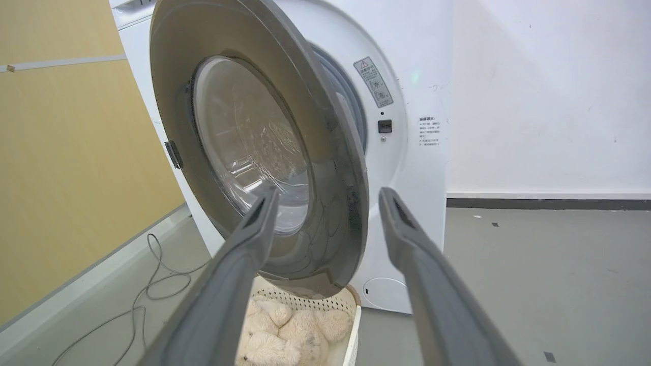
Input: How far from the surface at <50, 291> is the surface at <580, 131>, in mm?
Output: Approx. 1780 mm
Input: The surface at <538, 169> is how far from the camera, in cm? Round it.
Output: Approx. 81 cm
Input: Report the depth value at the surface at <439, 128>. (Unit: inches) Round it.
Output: Approx. 15 in
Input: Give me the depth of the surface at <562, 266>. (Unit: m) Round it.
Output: Approx. 0.65 m
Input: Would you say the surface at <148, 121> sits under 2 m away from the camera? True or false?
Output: True
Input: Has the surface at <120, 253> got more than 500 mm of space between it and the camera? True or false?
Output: True
